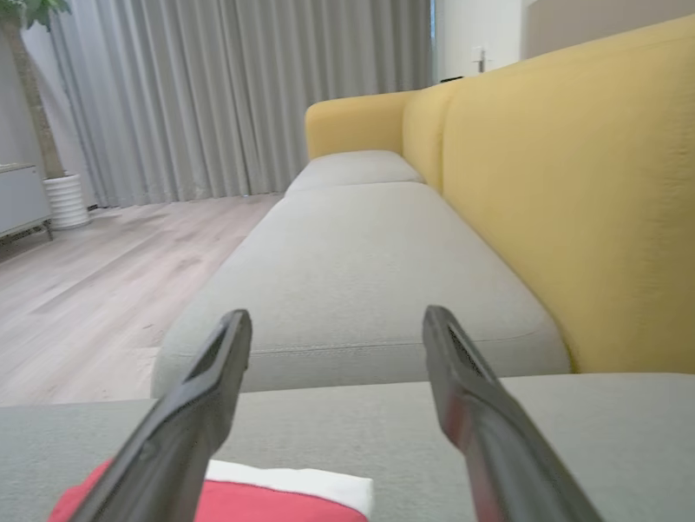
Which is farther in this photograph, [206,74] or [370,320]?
[206,74]

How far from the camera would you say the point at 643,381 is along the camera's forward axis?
38.8 centimetres

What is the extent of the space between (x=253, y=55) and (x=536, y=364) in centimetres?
340.5

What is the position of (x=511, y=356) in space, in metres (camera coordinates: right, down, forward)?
(0.203, 0.119, 0.530)

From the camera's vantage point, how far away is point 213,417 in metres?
0.076

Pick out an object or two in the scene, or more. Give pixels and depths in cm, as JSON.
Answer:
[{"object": "folded garment", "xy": [278, 517], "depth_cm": 20.4}]

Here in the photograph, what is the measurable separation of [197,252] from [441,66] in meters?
2.077

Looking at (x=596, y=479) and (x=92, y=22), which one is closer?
(x=596, y=479)

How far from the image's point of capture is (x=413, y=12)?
322.3cm

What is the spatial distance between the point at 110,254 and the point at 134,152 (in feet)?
5.430

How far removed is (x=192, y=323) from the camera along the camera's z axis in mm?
605

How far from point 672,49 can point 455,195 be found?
846 mm

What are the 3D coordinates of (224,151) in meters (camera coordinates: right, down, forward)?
(-1.017, -0.899, 3.546)

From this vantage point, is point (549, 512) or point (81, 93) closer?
point (549, 512)

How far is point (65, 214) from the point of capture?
2938 mm

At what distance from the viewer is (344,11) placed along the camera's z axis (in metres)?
3.232

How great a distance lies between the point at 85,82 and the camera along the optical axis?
340.5 centimetres

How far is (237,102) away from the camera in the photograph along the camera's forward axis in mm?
3433
